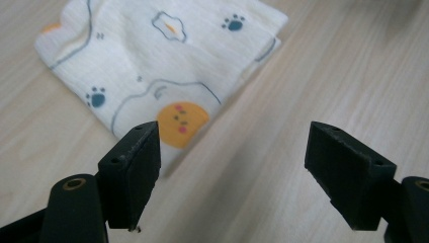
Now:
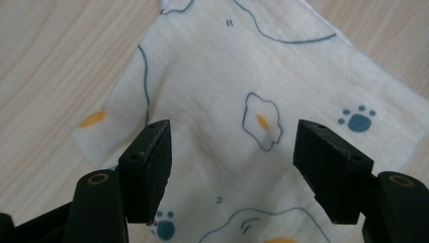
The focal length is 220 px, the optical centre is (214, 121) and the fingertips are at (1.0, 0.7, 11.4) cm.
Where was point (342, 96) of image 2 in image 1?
[223, 10]
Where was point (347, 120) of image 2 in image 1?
[227, 25]
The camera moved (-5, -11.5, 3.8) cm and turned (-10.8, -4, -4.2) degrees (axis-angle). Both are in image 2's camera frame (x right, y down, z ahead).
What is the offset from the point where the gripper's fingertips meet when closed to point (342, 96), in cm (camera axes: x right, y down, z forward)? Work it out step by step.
In image 1: (223, 10)
Lens distortion: small
Corrected for the turn = (223, 10) rotated by (10.8, 4, 4.2) degrees = (251, -48)
Disparity in y = -48 − 96 = -144 px
Pixels from centre = -48 − 121 = -169 px
Depth = (focal length × move down − pixels from centre × move ahead) ÷ disparity = (220 × (-11.5) − (-169) × 3.8) ÷ (-144) = (-2530 − (-642.2)) ÷ (-144) = -1887.8 ÷ (-144) = 13.1 cm
Right of the camera = (x − centre x) × depth ÷ focal length = (342 − 214) × 13.1 ÷ 220 = 7.6 cm
Down from the camera = (y − centre y) × depth ÷ focal length = (96 − 121) × 13.1 ÷ 220 = -1.5 cm
From the fingertips = (right, down, depth) − fingertips = (7.6, -1.5, 13.1) − (1.0, 0.7, 11.4) = (6.6, -2.2, 1.7) cm
Between the fingers? no
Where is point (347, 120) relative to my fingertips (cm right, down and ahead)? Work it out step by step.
In image 1: (227, 25)
Lens distortion: small
Corrected for the turn = (227, 25) rotated by (10.8, 4, 4.2) degrees = (254, -29)
Disparity in y = -29 − 120 = -149 px
Pixels from centre = -29 − 121 = -150 px
Depth = (focal length × move down − pixels from centre × move ahead) ÷ disparity = (220 × (-11.5) − (-150) × 3.8) ÷ (-149) = (-2530 − (-570)) ÷ (-149) = -1960 ÷ (-149) = 13.2 cm
Right of the camera = (x − centre x) × depth ÷ focal length = (347 − 214) × 13.2 ÷ 220 = 8.0 cm
Down from the camera = (y − centre y) × depth ÷ focal length = (120 − 121) × 13.2 ÷ 220 = -0.1 cm
From the fingertips = (right, down, depth) − fingertips = (8.0, -0.1, 13.2) − (1.0, 0.7, 11.4) = (7.0, -0.8, 1.8) cm
Between the fingers? no
